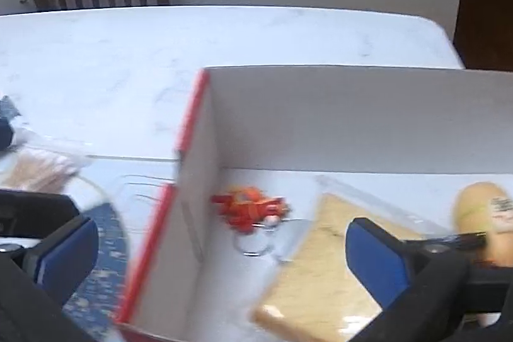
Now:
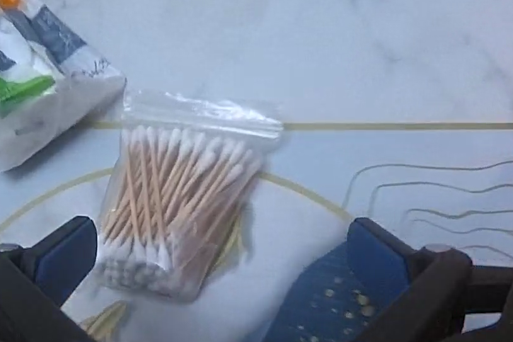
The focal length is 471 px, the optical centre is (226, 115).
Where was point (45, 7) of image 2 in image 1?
[7, 96]
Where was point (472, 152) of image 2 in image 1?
hidden
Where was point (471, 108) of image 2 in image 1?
hidden
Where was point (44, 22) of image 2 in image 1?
[2, 102]
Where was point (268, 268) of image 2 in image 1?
hidden
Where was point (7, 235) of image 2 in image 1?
out of view
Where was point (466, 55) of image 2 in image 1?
hidden
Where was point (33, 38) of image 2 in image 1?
out of view
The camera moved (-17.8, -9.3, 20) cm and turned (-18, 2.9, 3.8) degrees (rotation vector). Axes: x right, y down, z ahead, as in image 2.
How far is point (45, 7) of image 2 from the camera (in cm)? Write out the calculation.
In image 1: (7, 96)
Lens distortion: too large to triangulate
Estimated depth ~ 26.5 cm
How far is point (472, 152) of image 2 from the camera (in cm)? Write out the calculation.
In image 1: hidden, so can't triangulate
Estimated depth ~ 20.5 cm
